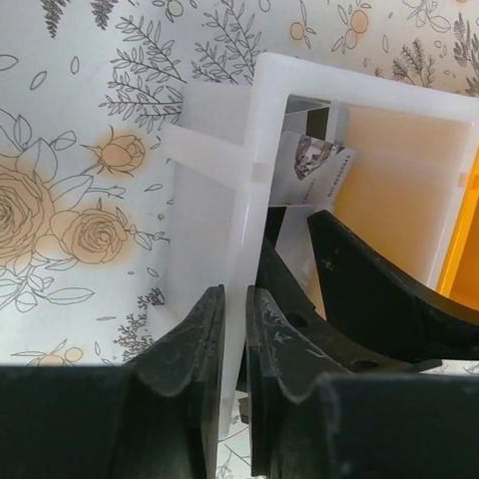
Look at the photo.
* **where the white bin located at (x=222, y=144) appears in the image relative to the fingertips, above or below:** above
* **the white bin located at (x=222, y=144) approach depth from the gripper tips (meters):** 0.039
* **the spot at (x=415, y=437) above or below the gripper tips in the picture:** below
